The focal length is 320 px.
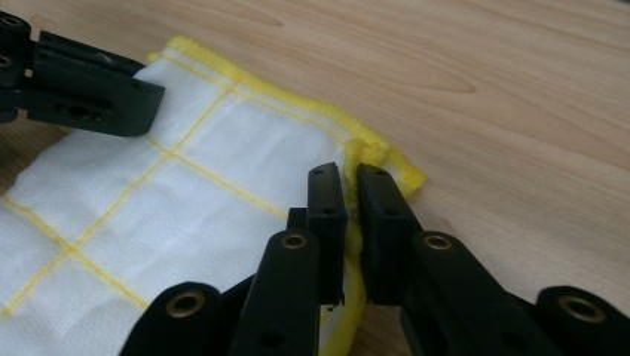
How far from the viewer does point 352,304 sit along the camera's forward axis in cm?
8.3

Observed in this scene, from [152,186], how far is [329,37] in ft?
0.355

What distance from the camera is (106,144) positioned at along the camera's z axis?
0.393ft

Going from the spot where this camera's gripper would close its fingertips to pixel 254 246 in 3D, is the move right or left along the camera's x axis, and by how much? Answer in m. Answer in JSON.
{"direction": "left", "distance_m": 0.026}

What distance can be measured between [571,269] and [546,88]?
0.074 meters

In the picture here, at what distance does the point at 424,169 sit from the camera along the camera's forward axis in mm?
121

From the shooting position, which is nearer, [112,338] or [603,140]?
[112,338]

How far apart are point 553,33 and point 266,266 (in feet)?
0.543

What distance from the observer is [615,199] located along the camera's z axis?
0.110 m

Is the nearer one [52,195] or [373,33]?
[52,195]

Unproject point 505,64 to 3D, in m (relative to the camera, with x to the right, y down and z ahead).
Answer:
(0.084, -0.050, 0.140)

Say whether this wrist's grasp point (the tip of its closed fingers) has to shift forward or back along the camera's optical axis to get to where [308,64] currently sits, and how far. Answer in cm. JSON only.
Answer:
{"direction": "forward", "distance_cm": 4.0}

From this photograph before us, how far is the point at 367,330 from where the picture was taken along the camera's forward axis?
87mm

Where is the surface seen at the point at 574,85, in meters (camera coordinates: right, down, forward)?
(0.107, -0.038, 0.132)

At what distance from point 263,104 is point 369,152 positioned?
48 millimetres

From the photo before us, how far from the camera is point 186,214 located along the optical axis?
98mm

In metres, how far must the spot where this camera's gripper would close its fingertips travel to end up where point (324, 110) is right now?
0.033

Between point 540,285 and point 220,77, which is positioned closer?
point 540,285

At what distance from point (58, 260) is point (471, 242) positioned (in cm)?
12.9

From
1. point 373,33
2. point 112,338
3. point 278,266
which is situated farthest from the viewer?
point 373,33

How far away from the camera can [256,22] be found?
0.554ft

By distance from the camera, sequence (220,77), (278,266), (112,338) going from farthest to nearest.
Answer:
(220,77) → (112,338) → (278,266)

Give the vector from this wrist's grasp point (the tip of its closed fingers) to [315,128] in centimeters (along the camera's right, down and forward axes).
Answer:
(-0.8, -2.4, 0.1)

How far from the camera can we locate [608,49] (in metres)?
0.138

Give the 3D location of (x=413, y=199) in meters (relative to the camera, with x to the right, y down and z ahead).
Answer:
(0.034, 0.007, 0.110)

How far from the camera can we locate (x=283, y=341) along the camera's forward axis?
47 millimetres

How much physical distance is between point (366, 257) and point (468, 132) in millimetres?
76
